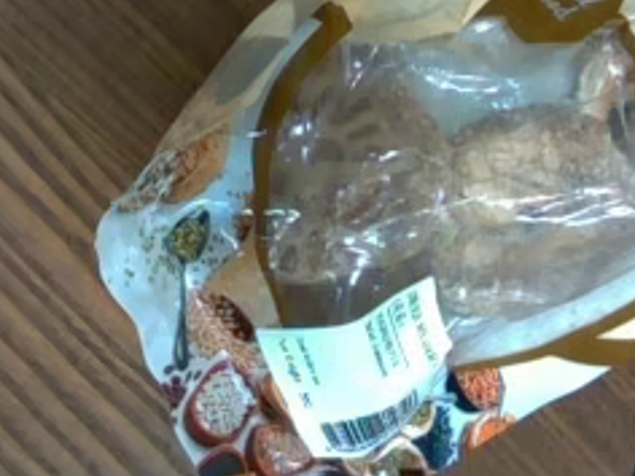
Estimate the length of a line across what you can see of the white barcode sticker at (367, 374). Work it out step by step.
Actual size ≈ 3.6 cm
Edges: (287, 398), (447, 351)
Size in the image = sqrt((447 - 287)^2 + (398 - 351)^2) = 167 px
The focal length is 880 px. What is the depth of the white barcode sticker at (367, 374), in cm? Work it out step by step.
Depth = focal length * actual size / size in the image = 880 * 3.6 / 167 = 19.0 cm
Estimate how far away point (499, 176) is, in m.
0.166
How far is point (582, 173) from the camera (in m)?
0.169
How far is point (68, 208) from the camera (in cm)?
19.4
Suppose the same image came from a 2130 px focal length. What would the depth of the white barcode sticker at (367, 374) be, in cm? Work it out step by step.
Depth = focal length * actual size / size in the image = 2130 * 3.6 / 167 = 45.9 cm
